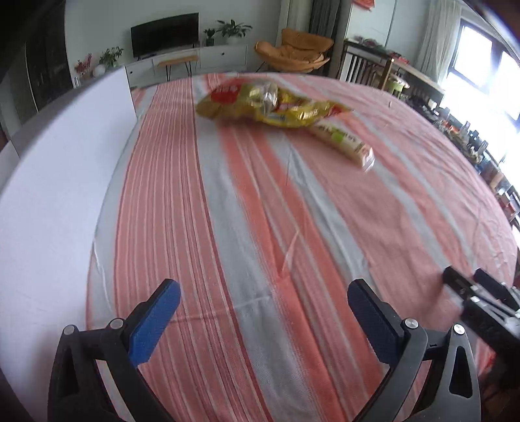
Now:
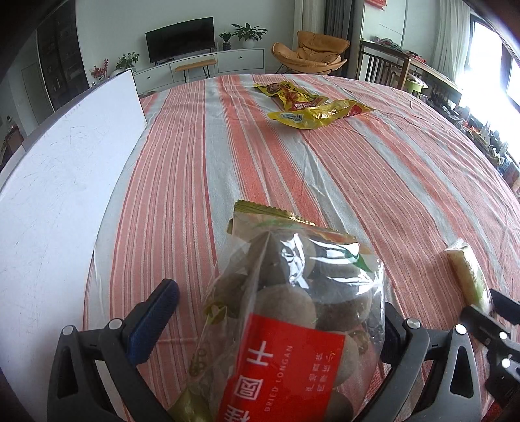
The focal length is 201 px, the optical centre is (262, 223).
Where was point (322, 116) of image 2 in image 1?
[304, 116]
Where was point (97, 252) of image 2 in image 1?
[98, 242]
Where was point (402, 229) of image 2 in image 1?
[375, 217]
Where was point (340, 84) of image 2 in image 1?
[322, 85]
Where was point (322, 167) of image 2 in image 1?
[304, 162]
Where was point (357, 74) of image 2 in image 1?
[338, 73]
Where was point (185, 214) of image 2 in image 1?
[183, 204]
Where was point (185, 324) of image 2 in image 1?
[190, 301]
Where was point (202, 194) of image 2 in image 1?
[198, 186]
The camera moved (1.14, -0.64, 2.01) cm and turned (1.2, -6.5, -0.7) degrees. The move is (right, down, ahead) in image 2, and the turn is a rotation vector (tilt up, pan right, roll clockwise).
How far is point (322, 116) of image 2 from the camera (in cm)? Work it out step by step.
Match in image 1: (304, 116)
Lens distortion: too large to triangulate
Depth ≈ 20.5 cm
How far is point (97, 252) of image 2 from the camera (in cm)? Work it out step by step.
Match in image 1: (98, 242)
Lens distortion: too large to triangulate
Depth ≈ 12.7 cm
